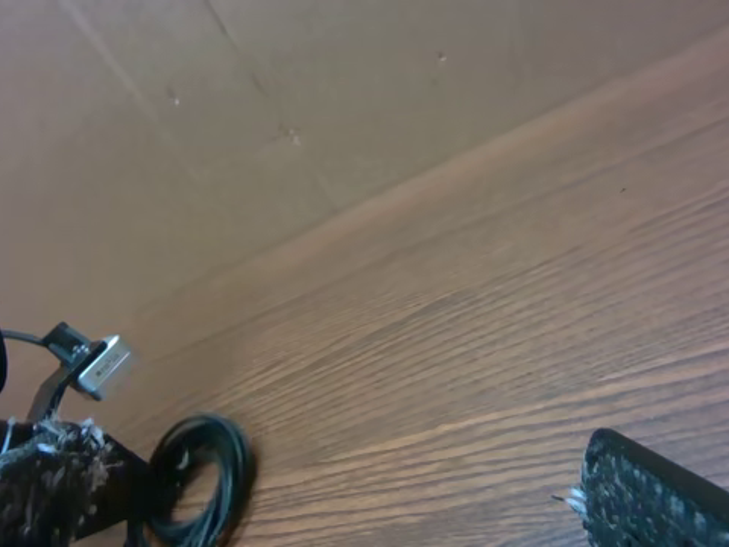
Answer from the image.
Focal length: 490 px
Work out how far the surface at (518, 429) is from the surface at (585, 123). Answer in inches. 13.6
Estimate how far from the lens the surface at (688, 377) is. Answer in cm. 24.5
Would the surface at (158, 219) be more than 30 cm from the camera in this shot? Yep
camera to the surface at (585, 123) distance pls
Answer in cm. 48.8
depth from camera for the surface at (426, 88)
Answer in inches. 21.7
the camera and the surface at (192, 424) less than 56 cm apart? Yep
